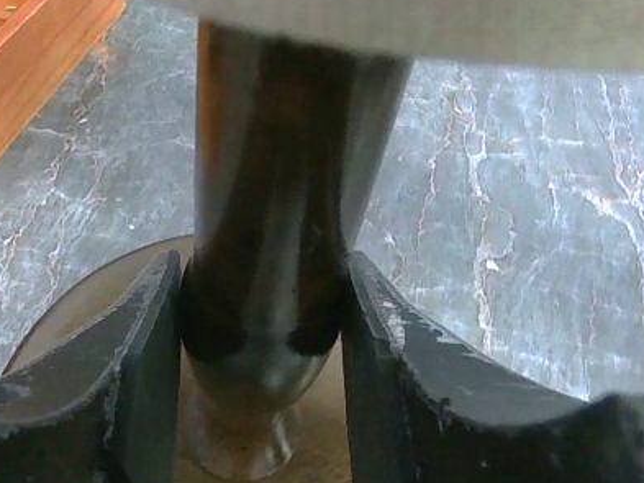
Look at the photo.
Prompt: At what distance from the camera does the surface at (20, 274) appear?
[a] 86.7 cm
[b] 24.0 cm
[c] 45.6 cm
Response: [b]

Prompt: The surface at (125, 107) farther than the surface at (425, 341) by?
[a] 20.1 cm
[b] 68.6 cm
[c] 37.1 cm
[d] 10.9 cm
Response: [a]

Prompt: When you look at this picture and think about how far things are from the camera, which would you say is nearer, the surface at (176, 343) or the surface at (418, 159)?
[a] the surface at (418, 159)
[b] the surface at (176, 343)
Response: [b]

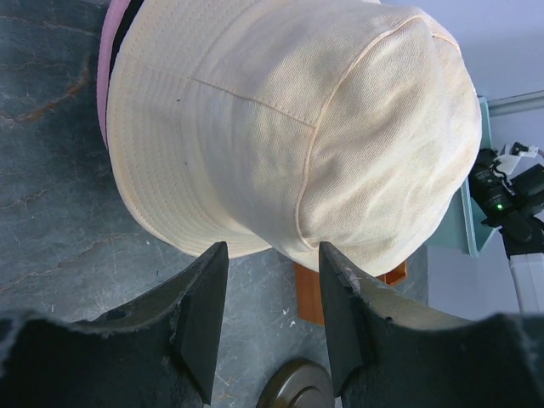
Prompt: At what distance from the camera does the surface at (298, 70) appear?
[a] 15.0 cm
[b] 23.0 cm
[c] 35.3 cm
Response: [a]

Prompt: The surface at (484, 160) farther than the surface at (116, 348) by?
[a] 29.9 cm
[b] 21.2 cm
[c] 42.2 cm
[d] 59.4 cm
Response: [d]

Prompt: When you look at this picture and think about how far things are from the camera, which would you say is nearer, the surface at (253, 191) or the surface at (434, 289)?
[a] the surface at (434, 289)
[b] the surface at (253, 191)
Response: [b]

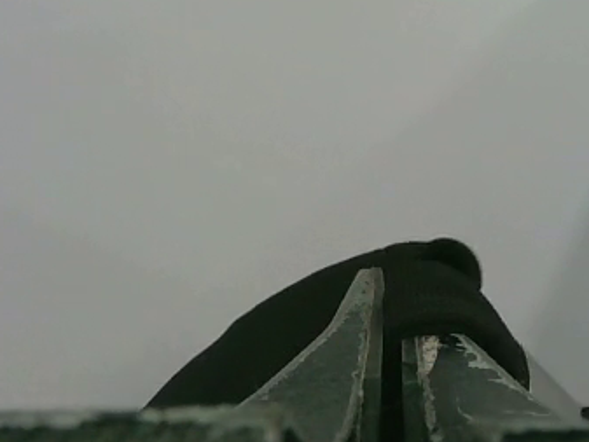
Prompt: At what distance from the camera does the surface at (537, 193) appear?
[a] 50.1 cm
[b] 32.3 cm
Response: [a]

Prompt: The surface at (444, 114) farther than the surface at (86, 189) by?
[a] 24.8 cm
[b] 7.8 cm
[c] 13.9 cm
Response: [b]

